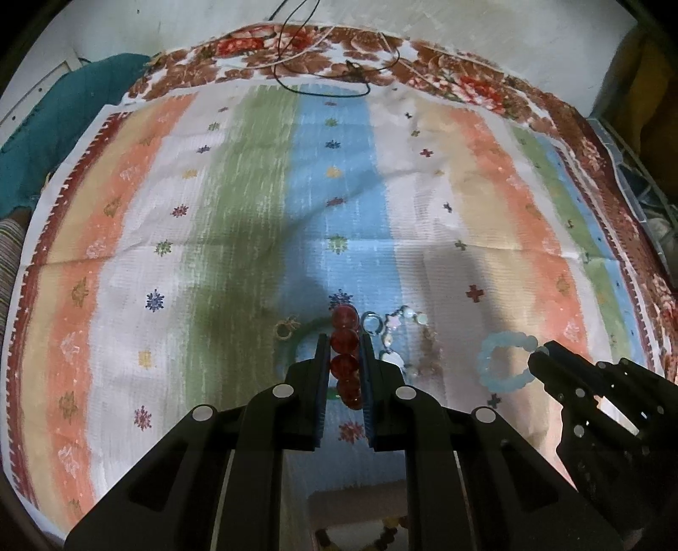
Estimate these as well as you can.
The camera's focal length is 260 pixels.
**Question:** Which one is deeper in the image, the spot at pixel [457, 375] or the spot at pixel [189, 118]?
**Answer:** The spot at pixel [189, 118].

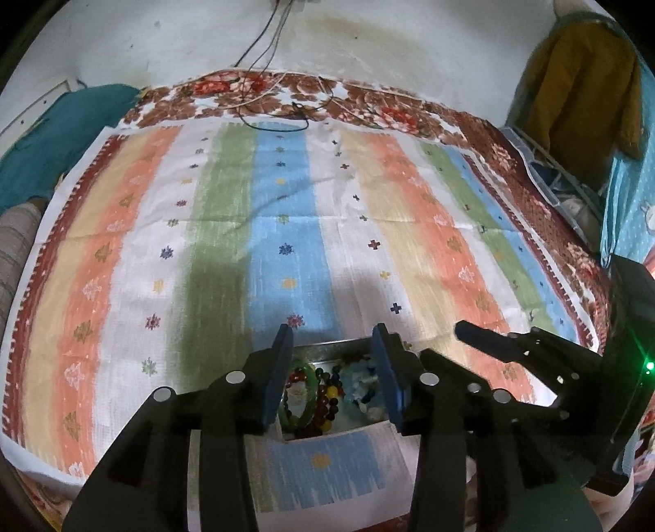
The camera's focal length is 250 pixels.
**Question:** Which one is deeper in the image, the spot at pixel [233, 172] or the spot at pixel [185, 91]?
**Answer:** The spot at pixel [185, 91].

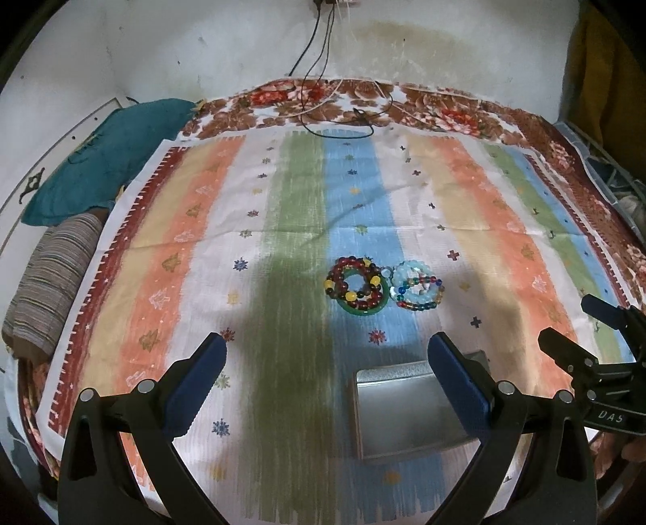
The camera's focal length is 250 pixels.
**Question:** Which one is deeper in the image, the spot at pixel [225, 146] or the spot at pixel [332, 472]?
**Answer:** The spot at pixel [225, 146].

